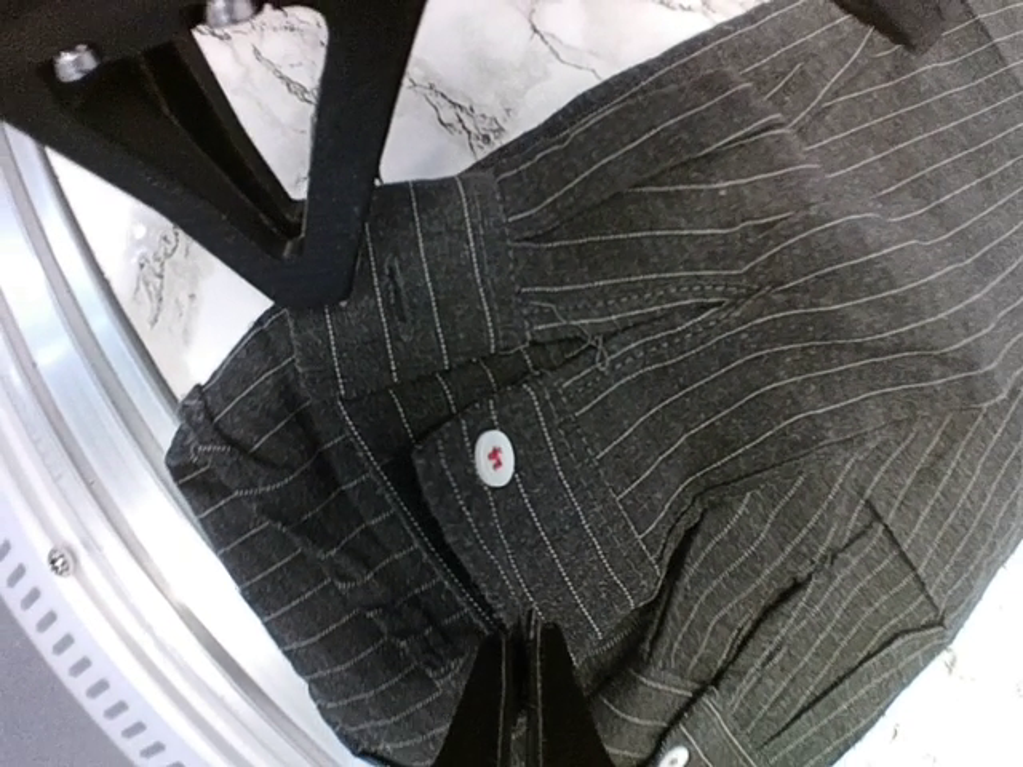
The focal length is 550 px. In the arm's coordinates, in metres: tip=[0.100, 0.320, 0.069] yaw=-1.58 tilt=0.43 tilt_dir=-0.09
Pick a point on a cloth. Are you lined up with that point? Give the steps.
Cloth: pixel (726, 294)
Spot straight below the gripper: (497, 588)
Gap right in the picture ≈ 0.061 m
Gap up in the picture ≈ 0.073 m
Picture right, in the arm's axes = (cos(yaw), sin(yaw)) = (cos(-1.58), sin(-1.58)) = (-0.009, -1.000)
Picture up, in the arm's axes = (-sin(yaw), cos(yaw)) = (1.000, -0.009)
Move = gap right × picture right + gap up × picture up = 0.061 × (-0.009, -1.000) + 0.073 × (1.000, -0.009) = (0.072, -0.062) m
Target = tip + move = (0.100, 0.320) + (0.072, -0.062) = (0.172, 0.258) m
Length of the move = √(0.072² + (-0.062)²) = 0.095 m
Lined up (within 0.02 m)? 0.095 ≥ 0.02, so no
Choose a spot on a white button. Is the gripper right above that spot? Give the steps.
White button: pixel (496, 454)
Spot straight below the gripper: (497, 588)
Gap right in the picture ≈ 0.001 m
Gap up in the picture ≈ 0.033 m
Picture right, in the arm's axes = (cos(yaw), sin(yaw)) = (cos(-1.58), sin(-1.58)) = (-0.009, -1.000)
Picture up, in the arm's axes = (-sin(yaw), cos(yaw)) = (1.000, -0.009)
Move = gap right × picture right + gap up × picture up = 0.001 × (-0.009, -1.000) + 0.033 × (1.000, -0.009) = (0.033, -0.001) m
Target = tip + move = (0.100, 0.320) + (0.033, -0.001) = (0.133, 0.319) m
Length of the move = √(0.033² + (-0.001)²) = 0.033 m
Lined up (within 0.02 m)? 0.033 ≥ 0.02, so no
